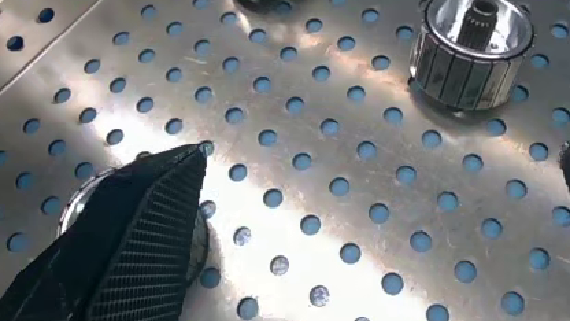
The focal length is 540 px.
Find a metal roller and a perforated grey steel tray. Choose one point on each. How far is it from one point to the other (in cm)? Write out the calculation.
Metal roller: at (473, 44), depth ≈ 17.4 cm
Perforated grey steel tray: at (393, 281), depth ≈ 16.7 cm
Offset across the image ≈ 7.9 cm
Depth offset = 17.4 - 16.7 = 0.7 cm
Straight-line distance = √(offset across the image² + depth offset²) = √(7.9² + 0.7²) = 7.9 cm
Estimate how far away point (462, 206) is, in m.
0.176
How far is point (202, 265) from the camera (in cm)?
17.3
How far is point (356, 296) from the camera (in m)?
0.165
